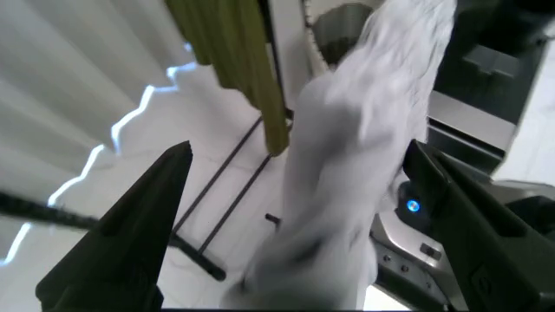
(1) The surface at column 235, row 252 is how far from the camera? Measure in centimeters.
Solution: 111.2
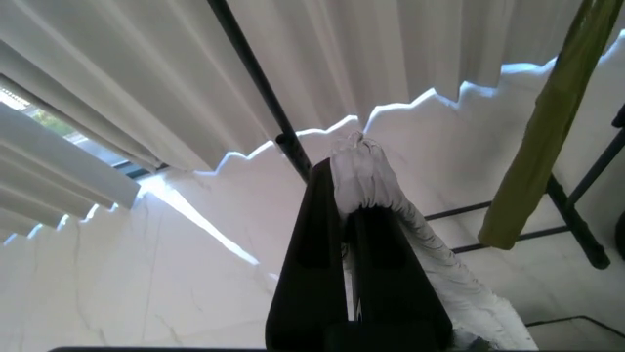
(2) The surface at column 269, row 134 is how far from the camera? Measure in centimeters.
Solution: 148.1
